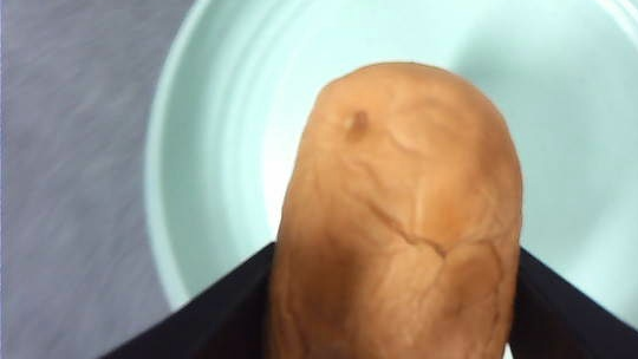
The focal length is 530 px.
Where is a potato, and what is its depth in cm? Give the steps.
Position in the image: (397, 250)
Edges: (279, 234), (518, 252)
Size in the image = √((518 − 279)² + (252 − 234)²) = 240 px
Real size ≈ 4.6 cm
Distance from the camera = focal length × real size ÷ size in the image = 530 × 4.6 ÷ 240 = 10.2 cm
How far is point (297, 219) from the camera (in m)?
0.101
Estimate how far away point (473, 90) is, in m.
0.110
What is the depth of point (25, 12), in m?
0.219
